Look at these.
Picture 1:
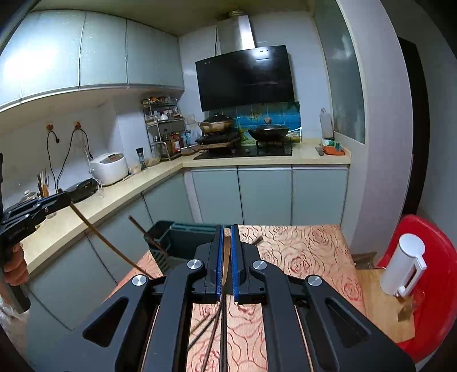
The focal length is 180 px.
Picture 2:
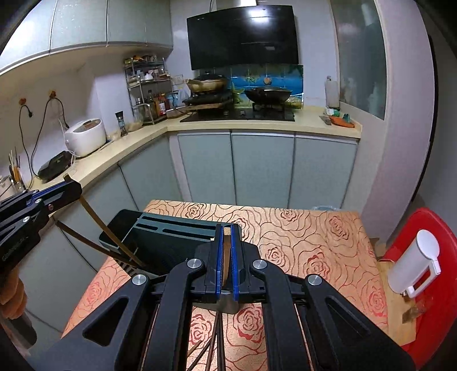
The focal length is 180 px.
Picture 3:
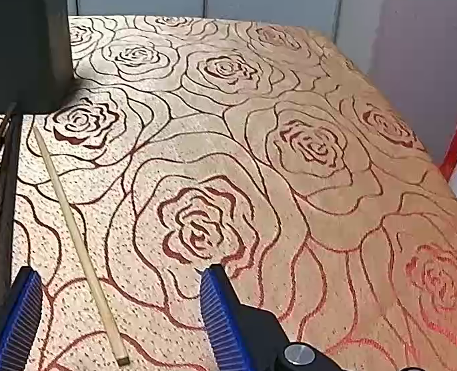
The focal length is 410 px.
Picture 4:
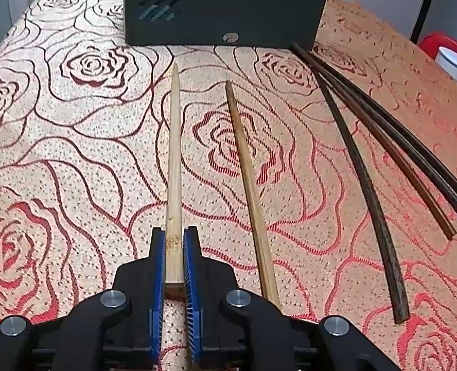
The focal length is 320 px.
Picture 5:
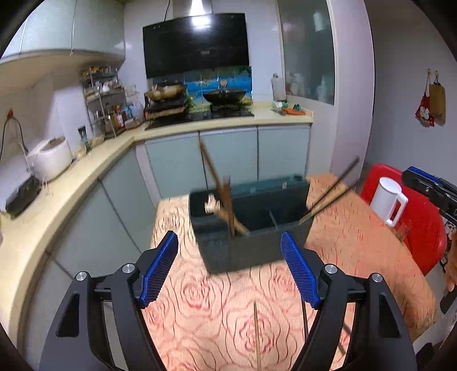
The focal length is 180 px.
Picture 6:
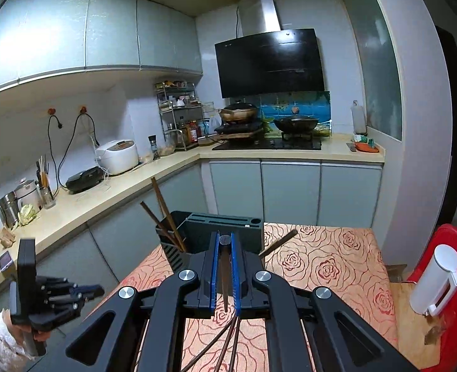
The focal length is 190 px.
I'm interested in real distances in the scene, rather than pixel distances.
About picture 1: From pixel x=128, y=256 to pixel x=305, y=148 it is 1.41 m.
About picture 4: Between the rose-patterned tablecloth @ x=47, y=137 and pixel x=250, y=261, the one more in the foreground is pixel x=250, y=261.
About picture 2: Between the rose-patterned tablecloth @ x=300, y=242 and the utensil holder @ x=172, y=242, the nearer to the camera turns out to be the utensil holder.
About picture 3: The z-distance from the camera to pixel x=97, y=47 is 0.43 m.
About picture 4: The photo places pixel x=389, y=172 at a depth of 0.22 m.
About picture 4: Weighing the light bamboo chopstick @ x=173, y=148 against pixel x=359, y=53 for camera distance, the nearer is the light bamboo chopstick @ x=173, y=148.
